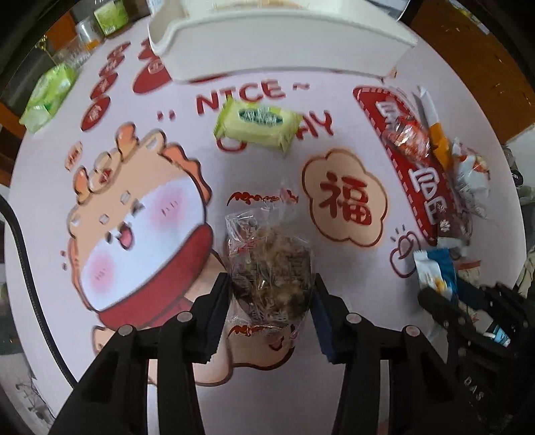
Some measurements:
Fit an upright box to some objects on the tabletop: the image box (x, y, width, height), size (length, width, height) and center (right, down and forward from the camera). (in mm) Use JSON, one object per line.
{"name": "green snack packet", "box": [214, 97, 89, 56], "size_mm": [69, 42, 17], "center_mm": [-8, -81, 171]}

